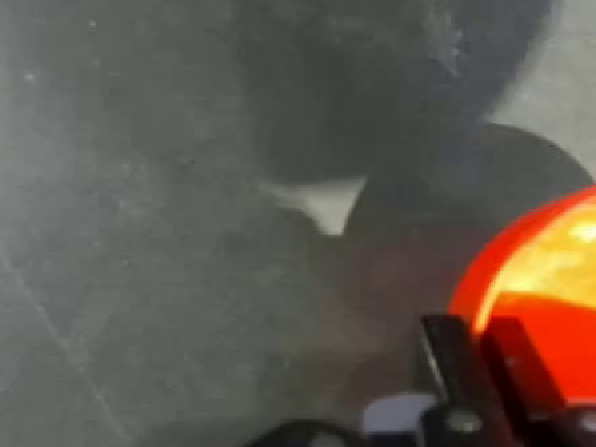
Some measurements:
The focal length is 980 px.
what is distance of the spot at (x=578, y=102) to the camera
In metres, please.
0.252 metres
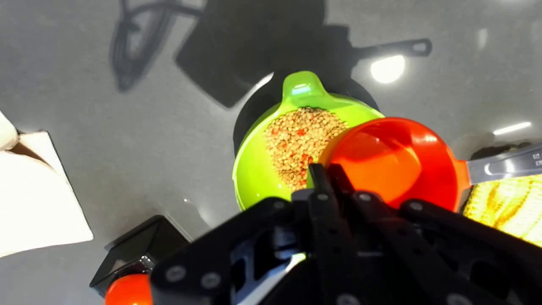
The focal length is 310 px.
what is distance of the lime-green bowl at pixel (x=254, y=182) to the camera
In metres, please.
0.379 metres
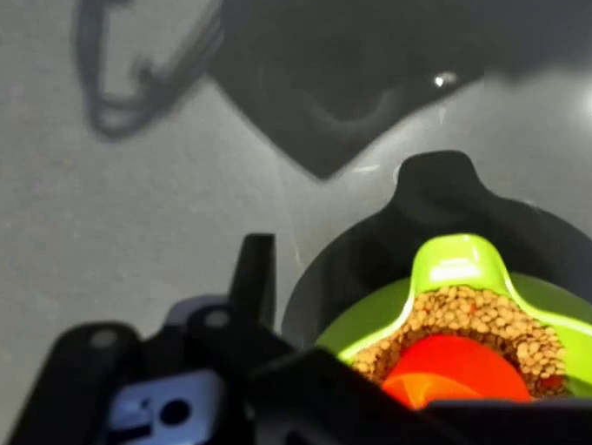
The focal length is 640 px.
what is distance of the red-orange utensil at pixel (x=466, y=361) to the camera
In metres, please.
0.306 metres
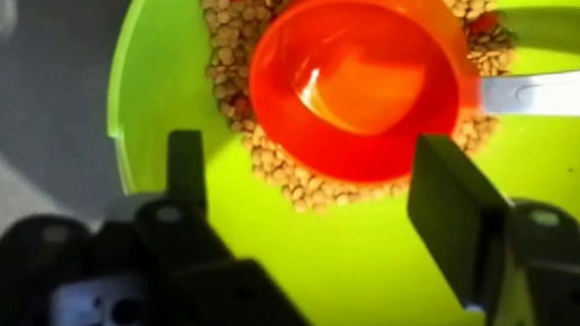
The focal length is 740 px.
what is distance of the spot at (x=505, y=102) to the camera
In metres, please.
0.255 metres
